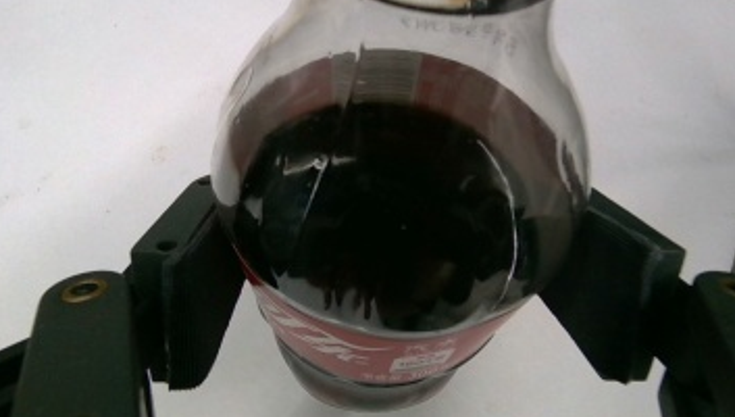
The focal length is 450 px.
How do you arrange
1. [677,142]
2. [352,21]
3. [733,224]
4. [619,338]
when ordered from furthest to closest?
[677,142] → [733,224] → [619,338] → [352,21]

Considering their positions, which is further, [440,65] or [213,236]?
[213,236]

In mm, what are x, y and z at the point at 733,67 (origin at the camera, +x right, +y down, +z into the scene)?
(253, -97, 315)

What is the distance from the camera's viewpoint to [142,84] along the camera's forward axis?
0.27m

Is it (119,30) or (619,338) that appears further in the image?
(119,30)

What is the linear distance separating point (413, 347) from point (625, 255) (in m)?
0.04

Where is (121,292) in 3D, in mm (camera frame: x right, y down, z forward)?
(-37, 13, 67)

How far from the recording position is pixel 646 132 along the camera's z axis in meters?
0.28

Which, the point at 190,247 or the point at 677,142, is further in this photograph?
the point at 677,142

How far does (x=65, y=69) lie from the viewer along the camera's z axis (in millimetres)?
267

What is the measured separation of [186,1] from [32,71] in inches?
4.29

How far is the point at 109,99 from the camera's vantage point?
258mm

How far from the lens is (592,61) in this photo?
310 millimetres

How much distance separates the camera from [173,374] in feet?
0.25

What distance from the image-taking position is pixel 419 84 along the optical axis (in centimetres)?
6.5

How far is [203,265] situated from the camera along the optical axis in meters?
0.08

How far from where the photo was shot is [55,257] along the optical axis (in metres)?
0.21

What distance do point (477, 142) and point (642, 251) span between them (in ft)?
0.12

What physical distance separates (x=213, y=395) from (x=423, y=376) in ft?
0.41

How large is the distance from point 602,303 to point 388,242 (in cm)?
4.6

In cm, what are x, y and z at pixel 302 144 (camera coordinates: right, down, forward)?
(-1.0, -1.0, 7.0)

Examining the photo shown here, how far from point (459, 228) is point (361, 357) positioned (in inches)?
1.25

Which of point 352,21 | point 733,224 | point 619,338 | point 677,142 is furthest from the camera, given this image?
point 677,142
